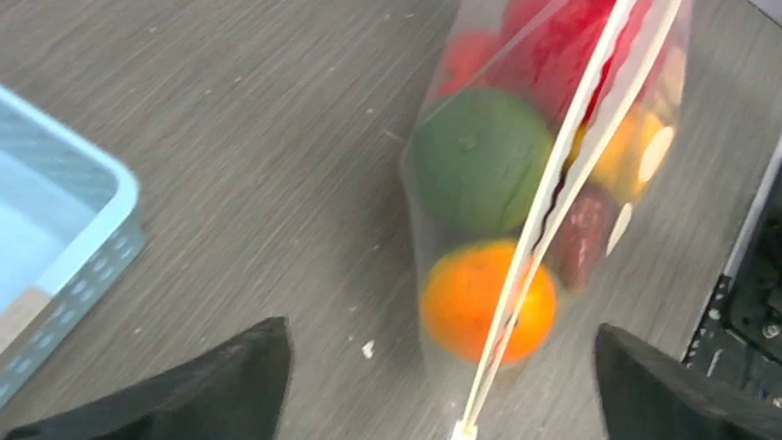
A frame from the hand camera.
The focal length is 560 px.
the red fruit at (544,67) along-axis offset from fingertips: 6.2 inches
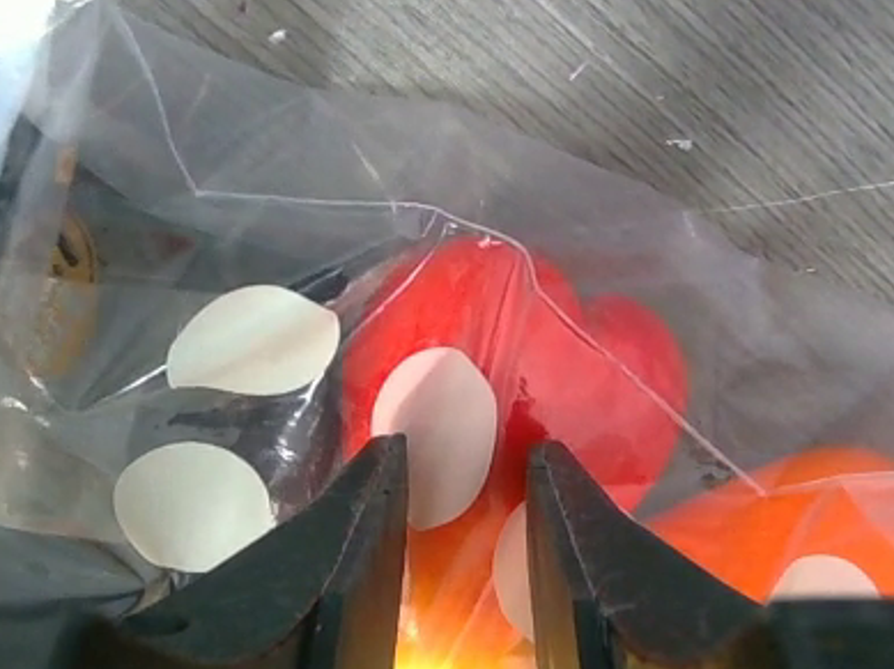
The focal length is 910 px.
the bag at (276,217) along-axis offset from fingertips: 2.6 inches
